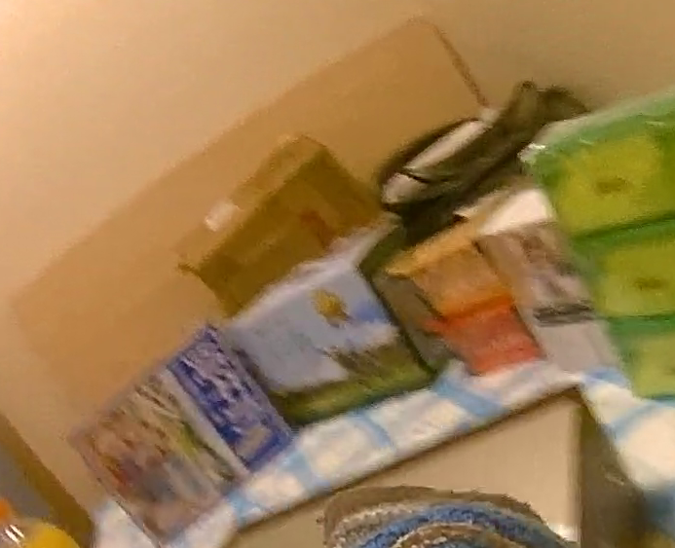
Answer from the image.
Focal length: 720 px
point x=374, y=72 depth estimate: 1931 millimeters
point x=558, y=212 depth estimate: 606 millimeters
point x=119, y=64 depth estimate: 1846 millimeters
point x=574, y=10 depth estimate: 1375 millimeters
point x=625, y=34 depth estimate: 1280 millimeters
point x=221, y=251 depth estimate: 1657 millimeters
